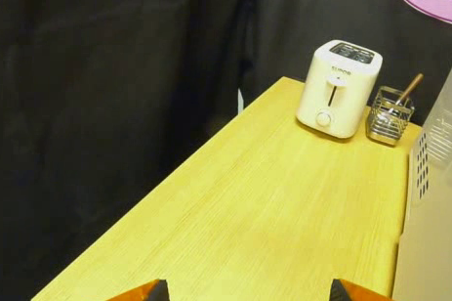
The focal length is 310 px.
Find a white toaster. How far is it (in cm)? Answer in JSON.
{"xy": [346, 64], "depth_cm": 51.8}
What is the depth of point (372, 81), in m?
0.528
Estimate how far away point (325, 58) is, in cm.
53.5
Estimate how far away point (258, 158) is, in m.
0.504
